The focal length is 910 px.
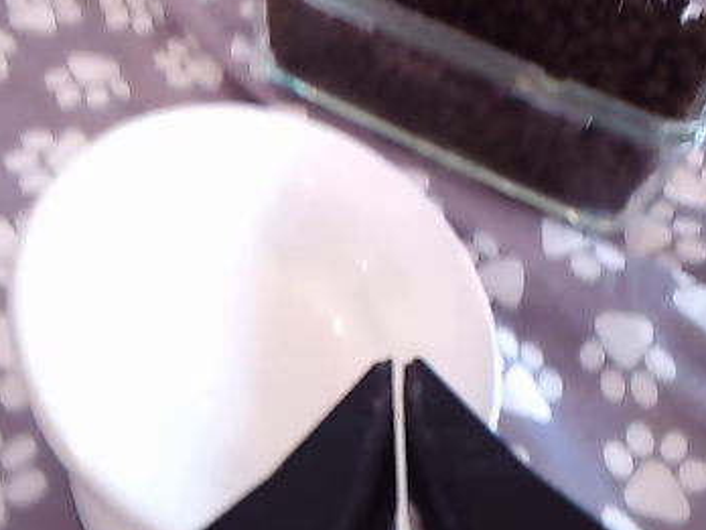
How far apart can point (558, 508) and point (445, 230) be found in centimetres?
18.7

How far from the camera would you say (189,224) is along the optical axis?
10.17 inches

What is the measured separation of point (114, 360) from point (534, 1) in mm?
239

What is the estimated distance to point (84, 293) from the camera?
22.3 cm

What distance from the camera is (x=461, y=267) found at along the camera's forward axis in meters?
0.271

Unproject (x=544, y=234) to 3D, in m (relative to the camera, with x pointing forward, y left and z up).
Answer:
(0.334, -0.070, 0.011)

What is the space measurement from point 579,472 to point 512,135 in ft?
0.388

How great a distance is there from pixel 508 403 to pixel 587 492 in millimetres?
36

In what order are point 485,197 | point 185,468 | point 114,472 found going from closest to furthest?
point 114,472, point 185,468, point 485,197

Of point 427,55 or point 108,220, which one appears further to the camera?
point 427,55

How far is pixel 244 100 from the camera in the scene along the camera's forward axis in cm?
37.3

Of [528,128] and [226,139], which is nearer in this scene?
[226,139]

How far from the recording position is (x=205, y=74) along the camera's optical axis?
0.379m

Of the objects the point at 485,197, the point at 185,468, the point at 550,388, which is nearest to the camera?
the point at 185,468

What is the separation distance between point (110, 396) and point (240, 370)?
2.12 inches

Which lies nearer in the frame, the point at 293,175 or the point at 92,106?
the point at 293,175

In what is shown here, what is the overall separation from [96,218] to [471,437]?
5.98 inches

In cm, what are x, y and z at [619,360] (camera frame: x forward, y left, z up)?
(31.9, -9.2, -3.3)

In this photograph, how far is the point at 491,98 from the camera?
1.055 ft

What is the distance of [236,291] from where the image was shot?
0.271m

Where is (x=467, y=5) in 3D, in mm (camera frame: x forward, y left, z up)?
(370, -47, 107)

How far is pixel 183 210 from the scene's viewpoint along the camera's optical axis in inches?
10.10

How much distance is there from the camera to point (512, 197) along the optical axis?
0.349 meters
